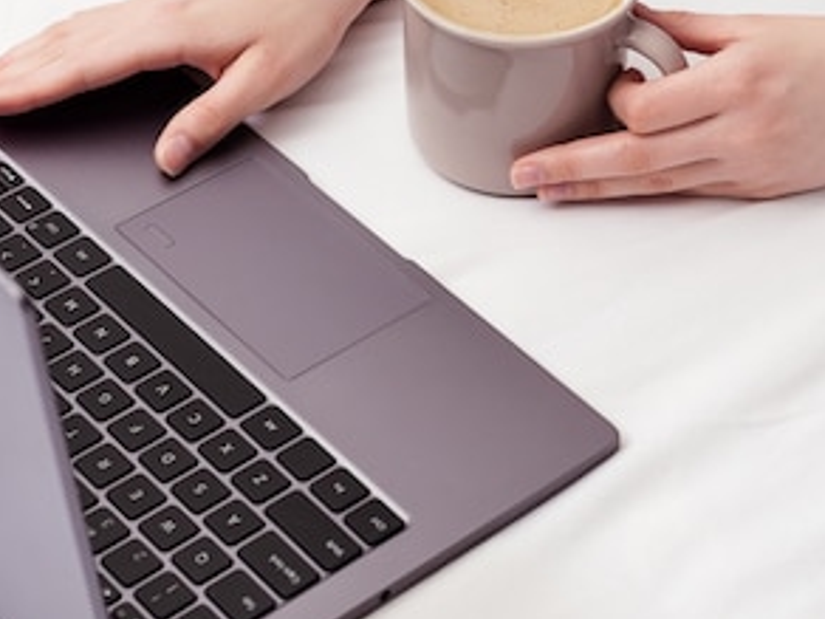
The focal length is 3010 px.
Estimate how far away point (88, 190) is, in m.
1.215
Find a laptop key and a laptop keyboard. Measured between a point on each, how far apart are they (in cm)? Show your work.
Laptop key: at (176, 340), depth ≈ 115.3 cm
Laptop keyboard: at (159, 433), depth ≈ 111.6 cm
Gap in the image plane ≈ 3.4 cm
Depth gap = 115.3 - 111.6 = 3.7 cm
Distance = sqrt(gap in the image plane^2 + depth gap^2) = sqrt(3.4^2 + 3.7^2) = 5.0 cm
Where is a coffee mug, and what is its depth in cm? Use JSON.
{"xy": [518, 32], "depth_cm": 120.0}
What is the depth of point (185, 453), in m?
1.110
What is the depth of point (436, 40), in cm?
119.1
